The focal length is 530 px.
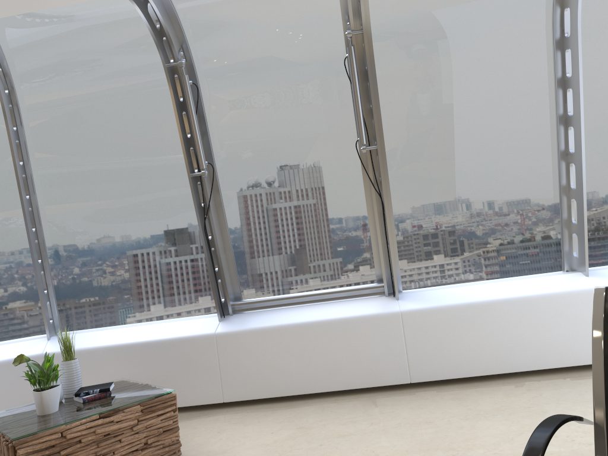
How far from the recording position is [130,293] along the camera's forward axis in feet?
16.2

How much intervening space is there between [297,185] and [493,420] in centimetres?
237

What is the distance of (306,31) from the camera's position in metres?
4.18

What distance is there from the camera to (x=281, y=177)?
14.9 feet

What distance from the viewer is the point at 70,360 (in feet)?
12.0

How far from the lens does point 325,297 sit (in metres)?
4.62

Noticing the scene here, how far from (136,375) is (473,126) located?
11.5ft

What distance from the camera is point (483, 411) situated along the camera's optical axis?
11.4 ft

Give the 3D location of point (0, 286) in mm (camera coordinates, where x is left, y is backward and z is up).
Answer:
(2761, -4796, -533)

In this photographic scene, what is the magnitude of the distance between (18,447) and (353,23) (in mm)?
3485

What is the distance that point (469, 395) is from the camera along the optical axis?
385 cm

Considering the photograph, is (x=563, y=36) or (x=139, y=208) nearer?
(x=563, y=36)

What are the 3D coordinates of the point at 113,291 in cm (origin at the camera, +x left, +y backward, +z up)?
(178, -494, -60)

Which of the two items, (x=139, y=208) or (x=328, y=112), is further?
(x=139, y=208)

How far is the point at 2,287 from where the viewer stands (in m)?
4.80

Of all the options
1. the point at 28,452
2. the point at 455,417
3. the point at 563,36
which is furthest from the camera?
the point at 563,36

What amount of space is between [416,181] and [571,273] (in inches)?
58.6

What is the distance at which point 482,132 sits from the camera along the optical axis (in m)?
4.35

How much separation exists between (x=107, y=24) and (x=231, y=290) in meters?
2.40

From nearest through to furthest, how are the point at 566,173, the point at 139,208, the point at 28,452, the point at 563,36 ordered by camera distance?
the point at 28,452 → the point at 563,36 → the point at 566,173 → the point at 139,208

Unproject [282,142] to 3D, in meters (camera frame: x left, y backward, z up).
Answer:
(0.18, -4.48, 0.73)

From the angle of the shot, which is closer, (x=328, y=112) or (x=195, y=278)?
(x=328, y=112)

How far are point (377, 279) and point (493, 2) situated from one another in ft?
7.95
